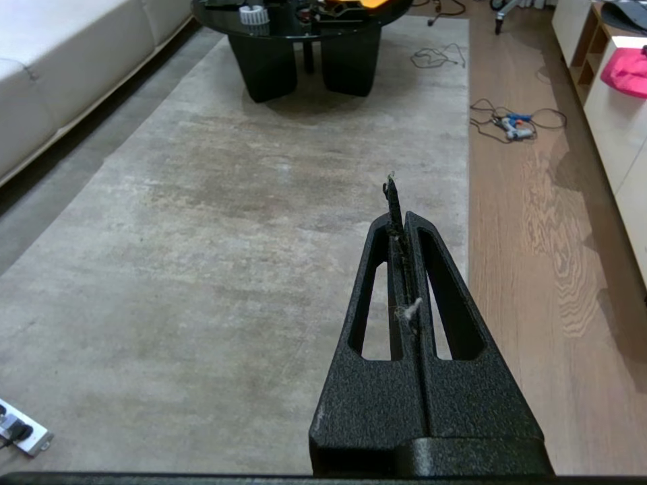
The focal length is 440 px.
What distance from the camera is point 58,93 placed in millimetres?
1681

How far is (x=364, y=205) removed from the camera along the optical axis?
5.084 feet

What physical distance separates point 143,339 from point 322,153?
954mm

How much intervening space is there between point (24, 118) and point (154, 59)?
1016mm

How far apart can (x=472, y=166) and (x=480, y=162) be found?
0.039 metres

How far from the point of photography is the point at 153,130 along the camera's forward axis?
1.947 m

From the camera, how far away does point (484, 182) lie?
1605 mm

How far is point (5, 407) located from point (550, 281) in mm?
1480

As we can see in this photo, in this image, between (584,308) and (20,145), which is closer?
(584,308)

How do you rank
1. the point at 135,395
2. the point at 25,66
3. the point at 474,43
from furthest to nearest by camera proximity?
the point at 474,43 → the point at 25,66 → the point at 135,395

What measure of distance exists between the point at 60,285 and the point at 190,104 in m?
1.055

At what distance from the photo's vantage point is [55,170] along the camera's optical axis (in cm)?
178.1

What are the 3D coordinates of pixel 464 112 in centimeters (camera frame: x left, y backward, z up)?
(-63.7, -193.1, 58.5)

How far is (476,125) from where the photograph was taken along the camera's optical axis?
1.867m

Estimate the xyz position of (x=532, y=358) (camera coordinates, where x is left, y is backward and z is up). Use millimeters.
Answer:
(-554, -1109, -310)

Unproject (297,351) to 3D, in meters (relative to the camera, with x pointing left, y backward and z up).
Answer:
(0.068, -1.180, -0.292)

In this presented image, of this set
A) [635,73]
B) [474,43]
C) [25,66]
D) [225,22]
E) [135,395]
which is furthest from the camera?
[474,43]

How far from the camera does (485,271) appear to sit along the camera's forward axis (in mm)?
1320

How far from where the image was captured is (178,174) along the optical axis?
173.3cm

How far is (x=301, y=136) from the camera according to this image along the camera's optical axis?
6.118ft

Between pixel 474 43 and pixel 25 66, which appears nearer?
pixel 25 66

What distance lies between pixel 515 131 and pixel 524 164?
21.7cm
